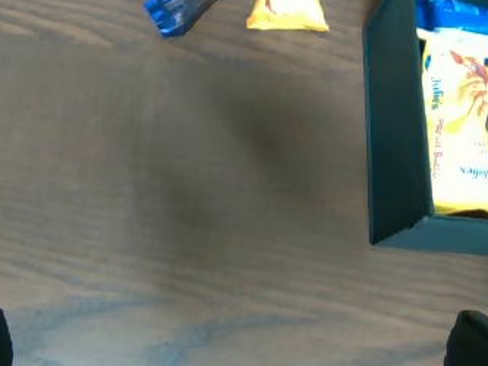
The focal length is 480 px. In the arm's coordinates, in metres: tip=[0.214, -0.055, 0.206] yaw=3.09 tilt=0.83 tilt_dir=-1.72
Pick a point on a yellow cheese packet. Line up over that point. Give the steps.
Yellow cheese packet: at (287, 8)
Spot straight below the gripper: (185, 344)
Error right in the picture ≈ 0.068 m
Error up in the picture ≈ 0.243 m
Picture right, in the arm's axes = (cos(yaw), sin(yaw)) = (cos(3.09), sin(3.09)) = (-0.999, 0.052)
Picture up, in the arm's axes = (-sin(yaw), cos(yaw)) = (-0.052, -0.999)
Move = error right × picture right + error up × picture up = 0.068 × (-0.999, 0.052) + 0.243 × (-0.052, -0.999) = (-0.081, -0.239) m
Goal = tip + move = (0.214, -0.055) + (-0.081, -0.239) = (0.133, -0.294) m
Length of the move = √((-0.081)² + (-0.239)²) = 0.252 m
Lined up already (within 0.02 m)? 0.252 ≥ 0.02, so no
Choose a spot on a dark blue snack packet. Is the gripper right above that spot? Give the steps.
Dark blue snack packet: at (173, 8)
Spot straight below the gripper: (185, 344)
Error right in the picture ≈ -0.019 m
Error up in the picture ≈ 0.235 m
Picture right, in the arm's axes = (cos(yaw), sin(yaw)) = (cos(3.09), sin(3.09)) = (-0.999, 0.052)
Picture up, in the arm's axes = (-sin(yaw), cos(yaw)) = (-0.052, -0.999)
Move = error right × picture right + error up × picture up = -0.019 × (-0.999, 0.052) + 0.235 × (-0.052, -0.999) = (0.007, -0.236) m
Goal = tip + move = (0.214, -0.055) + (0.007, -0.236) = (0.221, -0.291) m
Length of the move = √(0.007² + (-0.236)²) = 0.236 m
Lined up (within 0.02 m)? 0.236 ≥ 0.02, so no
